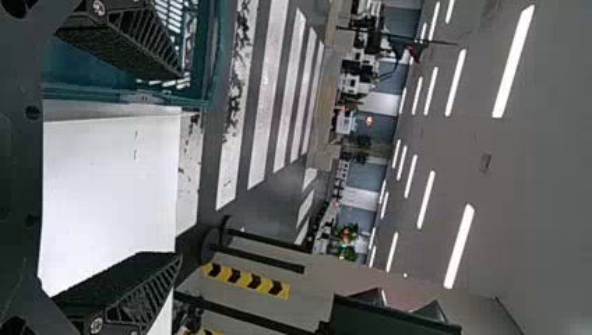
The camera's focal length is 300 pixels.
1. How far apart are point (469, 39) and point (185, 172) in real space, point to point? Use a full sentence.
A straight line from point (469, 39) to point (185, 172) would be 5.776 metres long.
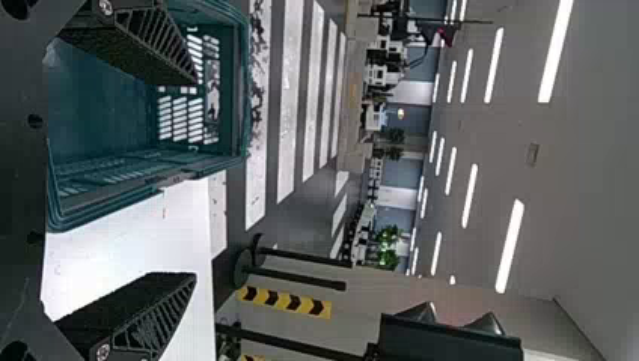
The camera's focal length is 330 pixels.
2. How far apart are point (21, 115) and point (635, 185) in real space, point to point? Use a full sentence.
A straight line from point (21, 115) to point (635, 185) would be 2.976 metres long.
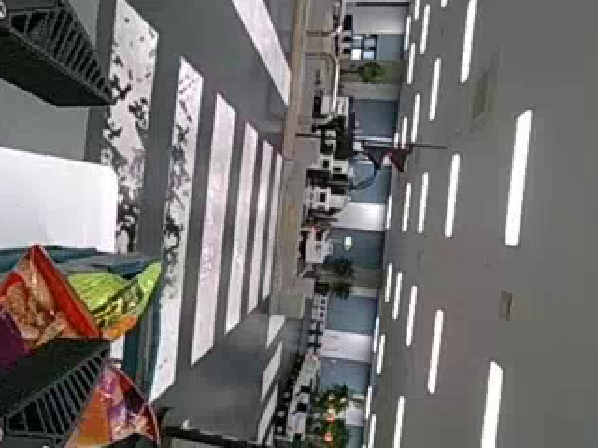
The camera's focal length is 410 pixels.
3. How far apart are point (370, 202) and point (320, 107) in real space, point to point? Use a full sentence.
A straight line from point (370, 202) to point (320, 107) would be 6.359 metres long.
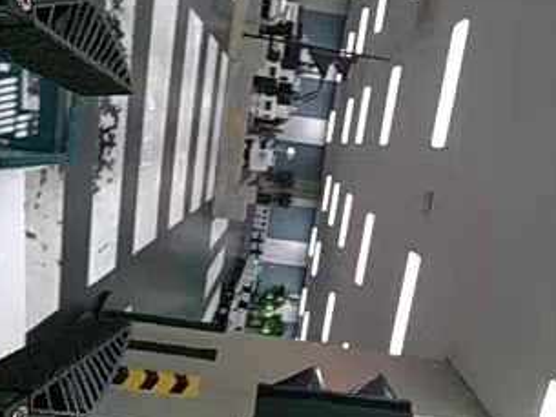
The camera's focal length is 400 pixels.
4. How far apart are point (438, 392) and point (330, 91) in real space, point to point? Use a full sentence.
A straight line from point (438, 392) to point (330, 91) would be 11.543 metres long.
